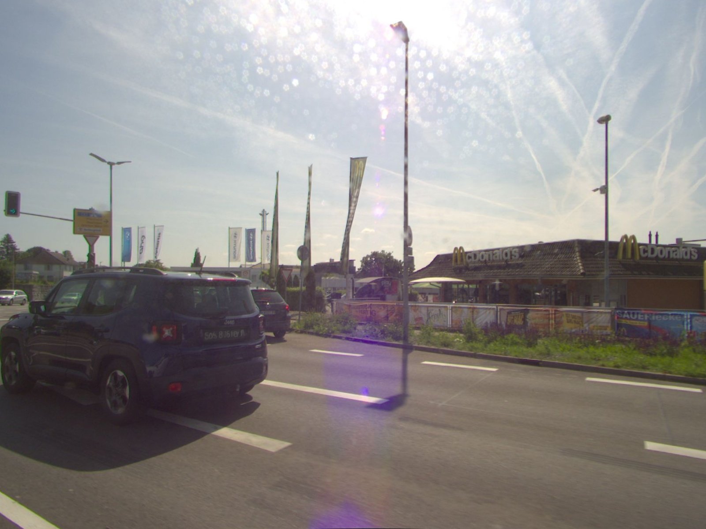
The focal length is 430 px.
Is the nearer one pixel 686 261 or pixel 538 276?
pixel 538 276

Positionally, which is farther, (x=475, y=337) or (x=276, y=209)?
(x=276, y=209)

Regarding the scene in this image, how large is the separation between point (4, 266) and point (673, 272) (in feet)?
288

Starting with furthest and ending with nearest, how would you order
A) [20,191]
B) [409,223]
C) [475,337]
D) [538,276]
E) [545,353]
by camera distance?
[20,191] > [538,276] > [409,223] > [475,337] > [545,353]

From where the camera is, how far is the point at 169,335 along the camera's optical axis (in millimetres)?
4329

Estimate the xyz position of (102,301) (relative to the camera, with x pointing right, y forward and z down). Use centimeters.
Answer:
(-289, 509, 41)

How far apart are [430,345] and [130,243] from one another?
45925mm

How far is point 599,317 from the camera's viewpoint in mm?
14857

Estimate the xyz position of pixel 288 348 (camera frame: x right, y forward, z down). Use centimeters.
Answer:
(-159, 1069, 199)

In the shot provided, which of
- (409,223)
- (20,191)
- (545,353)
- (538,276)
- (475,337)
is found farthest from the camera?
(20,191)

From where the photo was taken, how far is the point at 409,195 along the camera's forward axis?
12880mm

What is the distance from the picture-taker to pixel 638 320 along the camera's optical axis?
14.2m

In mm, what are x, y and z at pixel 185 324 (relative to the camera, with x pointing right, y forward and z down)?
(-1637, 4287, 567)

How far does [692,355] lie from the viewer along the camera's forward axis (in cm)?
813

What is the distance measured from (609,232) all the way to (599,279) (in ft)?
13.8

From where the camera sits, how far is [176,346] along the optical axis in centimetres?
426

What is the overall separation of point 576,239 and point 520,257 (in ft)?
10.4

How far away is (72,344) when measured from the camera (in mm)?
5092

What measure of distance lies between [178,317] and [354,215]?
2129 centimetres

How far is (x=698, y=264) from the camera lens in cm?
2300

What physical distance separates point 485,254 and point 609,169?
10.8 meters

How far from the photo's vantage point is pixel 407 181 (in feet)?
42.1

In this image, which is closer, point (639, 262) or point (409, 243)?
point (409, 243)
